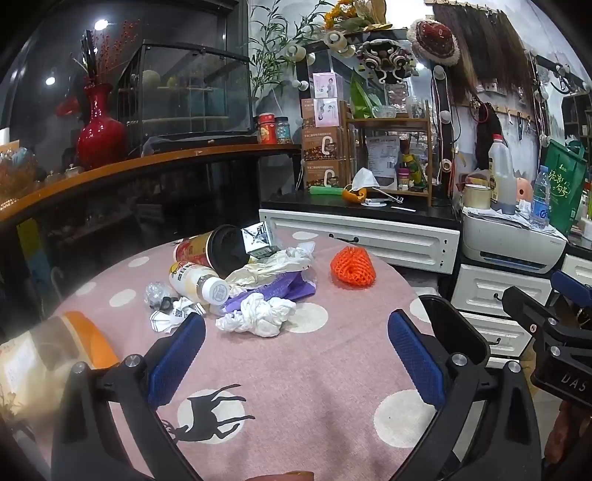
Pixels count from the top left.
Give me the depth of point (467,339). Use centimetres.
42.6 centimetres.

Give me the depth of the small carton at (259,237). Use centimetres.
36.3 centimetres.

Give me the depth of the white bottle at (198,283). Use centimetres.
30.8 centimetres.

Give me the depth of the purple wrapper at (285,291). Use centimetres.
32.5 centimetres.

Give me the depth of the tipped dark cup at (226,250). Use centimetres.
36.4 centimetres.

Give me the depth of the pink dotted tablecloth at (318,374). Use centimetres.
21.9 centimetres.

